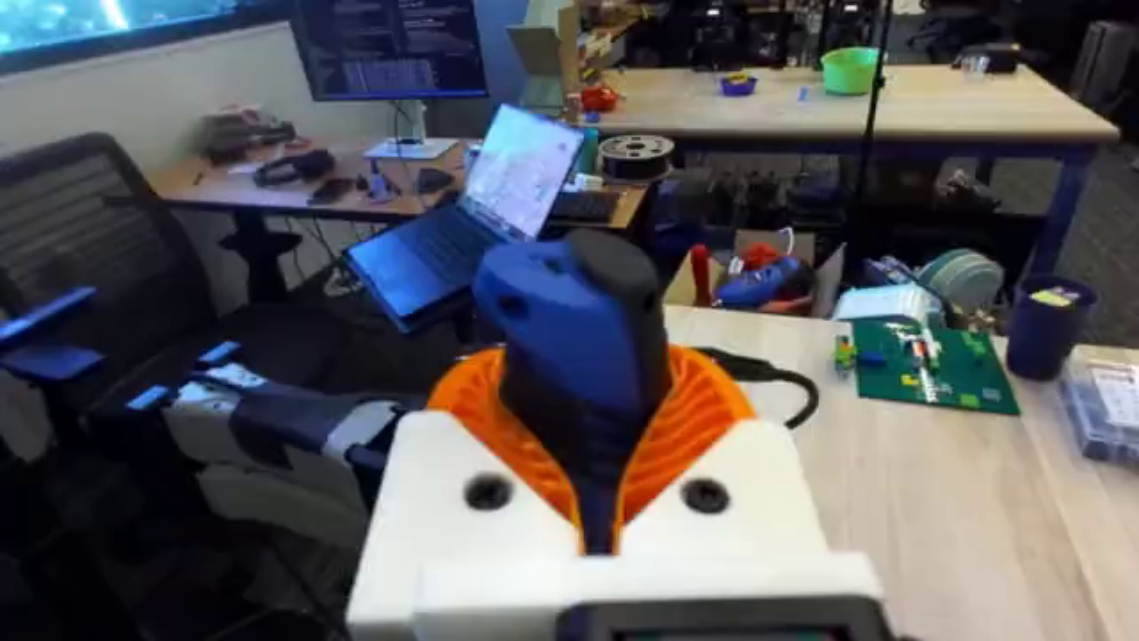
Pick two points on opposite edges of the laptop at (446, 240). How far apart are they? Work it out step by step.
Real span ~ 42.3 cm
Endpoints: (379, 304), (567, 127)
Span in pixels = sqrt((567 - 379)**2 + (304 - 127)**2) = 258 px
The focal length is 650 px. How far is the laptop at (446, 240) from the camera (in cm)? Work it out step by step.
Depth = focal length * real span / span in pixels = 650 * 42.3 / 258 = 106.6 cm
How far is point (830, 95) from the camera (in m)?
2.16
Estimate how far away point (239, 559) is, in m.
1.66
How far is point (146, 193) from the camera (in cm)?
180.1
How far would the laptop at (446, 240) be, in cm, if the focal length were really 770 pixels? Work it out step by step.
Depth = focal length * real span / span in pixels = 770 * 42.3 / 258 = 126.2 cm
